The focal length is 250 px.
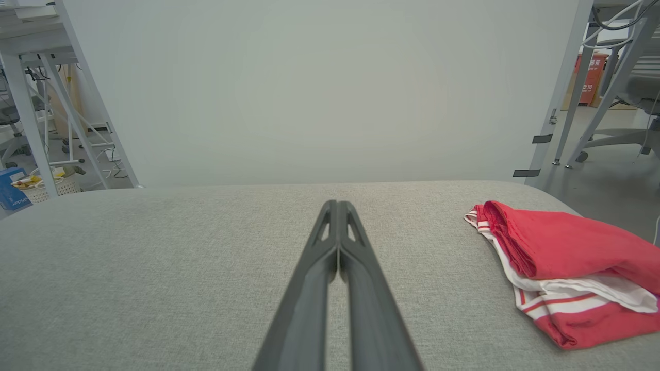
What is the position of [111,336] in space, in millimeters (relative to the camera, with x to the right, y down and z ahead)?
(-204, 144, 229)

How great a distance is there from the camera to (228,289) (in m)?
0.268

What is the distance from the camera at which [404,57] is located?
57.0cm

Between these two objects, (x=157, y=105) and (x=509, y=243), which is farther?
(x=157, y=105)

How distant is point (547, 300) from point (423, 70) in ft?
1.688

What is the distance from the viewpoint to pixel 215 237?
1.142 ft

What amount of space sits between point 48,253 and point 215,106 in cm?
46.7

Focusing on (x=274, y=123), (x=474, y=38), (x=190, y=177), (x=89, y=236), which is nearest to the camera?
(x=89, y=236)

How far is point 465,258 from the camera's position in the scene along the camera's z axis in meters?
0.290

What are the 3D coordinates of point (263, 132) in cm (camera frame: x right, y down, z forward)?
(-17.8, -14.1, 69.5)

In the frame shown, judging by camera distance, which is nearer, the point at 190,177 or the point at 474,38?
the point at 474,38

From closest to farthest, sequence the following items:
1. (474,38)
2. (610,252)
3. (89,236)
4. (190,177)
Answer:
1. (610,252)
2. (89,236)
3. (474,38)
4. (190,177)

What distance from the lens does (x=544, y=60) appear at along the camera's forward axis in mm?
535

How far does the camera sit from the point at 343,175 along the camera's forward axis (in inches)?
28.49

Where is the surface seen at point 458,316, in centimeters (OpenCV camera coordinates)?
(11.9, 12.1, 22.8)

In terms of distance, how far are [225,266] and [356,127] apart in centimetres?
47.5

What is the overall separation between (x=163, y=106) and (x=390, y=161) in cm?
64.7

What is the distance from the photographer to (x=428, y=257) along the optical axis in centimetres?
29.3

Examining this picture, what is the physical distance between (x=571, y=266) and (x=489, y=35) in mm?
511

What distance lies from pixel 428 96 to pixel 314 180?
0.370 metres

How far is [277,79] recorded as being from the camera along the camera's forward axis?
2.051 feet

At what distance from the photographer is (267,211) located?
0.403 m

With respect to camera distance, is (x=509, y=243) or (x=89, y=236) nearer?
(x=509, y=243)
